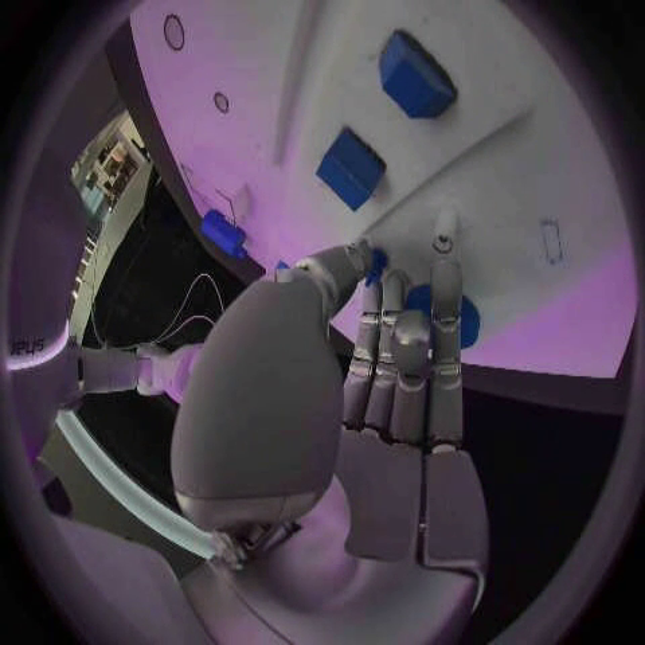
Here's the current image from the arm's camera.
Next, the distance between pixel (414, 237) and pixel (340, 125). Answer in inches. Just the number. 2.4
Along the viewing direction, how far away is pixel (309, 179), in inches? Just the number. 3.8
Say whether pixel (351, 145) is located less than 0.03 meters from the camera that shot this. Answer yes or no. No.
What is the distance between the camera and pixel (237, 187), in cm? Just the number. 13.9
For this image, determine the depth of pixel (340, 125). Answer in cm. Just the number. 5.9
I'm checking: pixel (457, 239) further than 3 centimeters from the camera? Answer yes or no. Yes.
